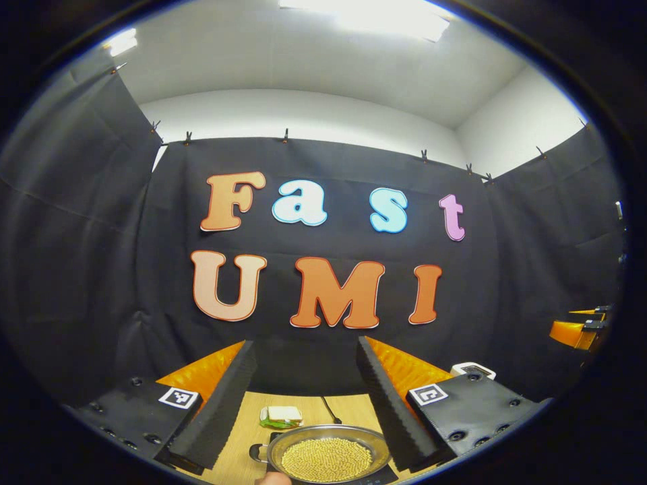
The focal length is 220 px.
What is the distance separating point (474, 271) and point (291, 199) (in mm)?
974

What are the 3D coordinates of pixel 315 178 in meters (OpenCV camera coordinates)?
(-0.033, -0.328, 0.940)

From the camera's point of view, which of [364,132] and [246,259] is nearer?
[246,259]

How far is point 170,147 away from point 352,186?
987mm

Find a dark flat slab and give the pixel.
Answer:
(381, 475)

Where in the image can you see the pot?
(326, 459)

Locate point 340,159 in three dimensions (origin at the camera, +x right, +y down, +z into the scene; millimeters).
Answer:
(92, -472, 1009)

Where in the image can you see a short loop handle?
(255, 452)

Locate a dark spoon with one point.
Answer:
[330, 408]

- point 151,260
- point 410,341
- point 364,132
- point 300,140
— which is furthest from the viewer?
point 364,132

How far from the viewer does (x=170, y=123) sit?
4.453 ft

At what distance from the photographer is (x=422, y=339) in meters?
0.767

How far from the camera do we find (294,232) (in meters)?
0.831

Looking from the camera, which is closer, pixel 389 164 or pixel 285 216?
pixel 285 216

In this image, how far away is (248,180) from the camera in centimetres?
88.0

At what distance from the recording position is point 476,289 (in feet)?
2.783

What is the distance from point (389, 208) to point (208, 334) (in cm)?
97.2

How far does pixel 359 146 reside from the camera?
106.7cm

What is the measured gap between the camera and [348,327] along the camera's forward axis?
0.753 meters

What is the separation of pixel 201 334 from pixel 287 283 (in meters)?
0.422

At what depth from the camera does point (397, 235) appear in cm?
88.9
